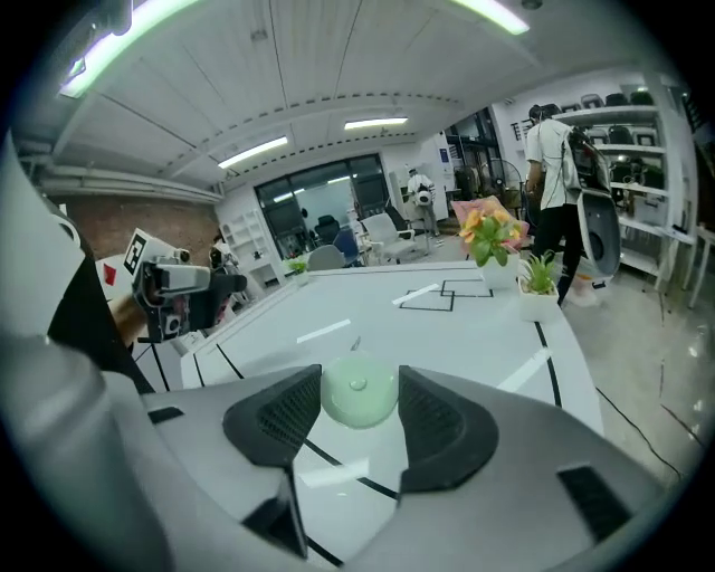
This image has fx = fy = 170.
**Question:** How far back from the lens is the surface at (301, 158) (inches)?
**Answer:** 142.6 in

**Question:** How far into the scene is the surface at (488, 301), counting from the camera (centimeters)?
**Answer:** 24.9 cm

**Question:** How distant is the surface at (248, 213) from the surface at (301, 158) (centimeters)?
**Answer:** 196.3 cm

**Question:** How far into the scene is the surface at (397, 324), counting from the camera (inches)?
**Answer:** 11.0 in

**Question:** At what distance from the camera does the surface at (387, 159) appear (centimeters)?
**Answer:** 403.1 cm

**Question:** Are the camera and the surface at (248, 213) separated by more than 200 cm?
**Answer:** yes

